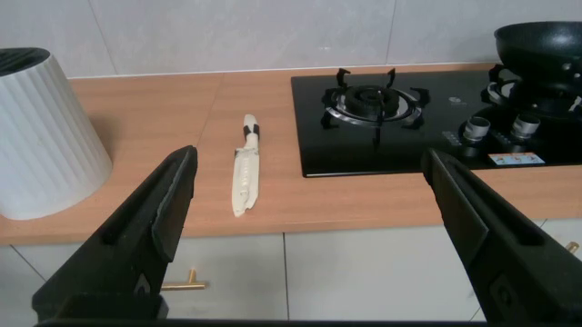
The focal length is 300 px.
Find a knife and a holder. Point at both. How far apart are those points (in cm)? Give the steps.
Knife: at (245, 163), depth ≈ 49.0 cm
Holder: at (45, 136), depth ≈ 37.4 cm
Gap across the image ≈ 24.1 cm
Depth gap = 49.0 − 37.4 = 11.6 cm
Straight-line distance = √(gap across the image² + depth gap²) = √(24.1² + 11.6²) = 26.7 cm
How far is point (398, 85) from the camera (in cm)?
74.7
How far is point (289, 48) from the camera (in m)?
0.87
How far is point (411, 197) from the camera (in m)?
0.45
